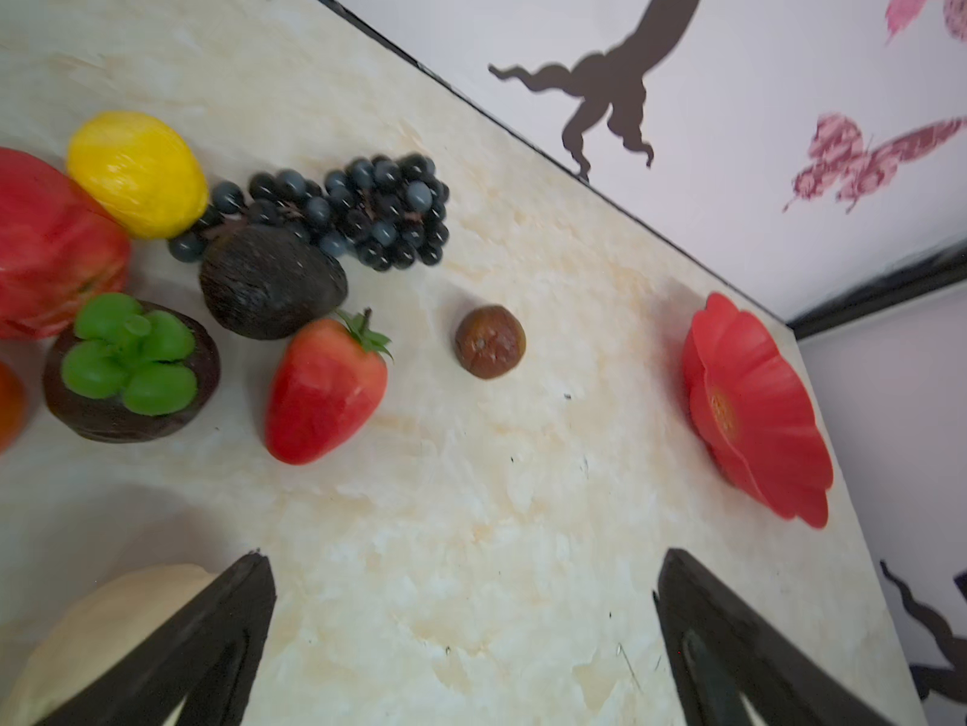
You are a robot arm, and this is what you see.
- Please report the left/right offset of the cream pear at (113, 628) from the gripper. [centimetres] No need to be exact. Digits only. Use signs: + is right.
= -11
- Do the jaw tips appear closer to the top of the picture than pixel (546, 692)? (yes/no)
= Yes
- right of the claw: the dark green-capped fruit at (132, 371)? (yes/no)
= No
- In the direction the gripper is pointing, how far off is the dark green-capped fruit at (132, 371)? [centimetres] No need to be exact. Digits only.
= 7
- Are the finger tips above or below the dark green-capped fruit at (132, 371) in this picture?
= Below
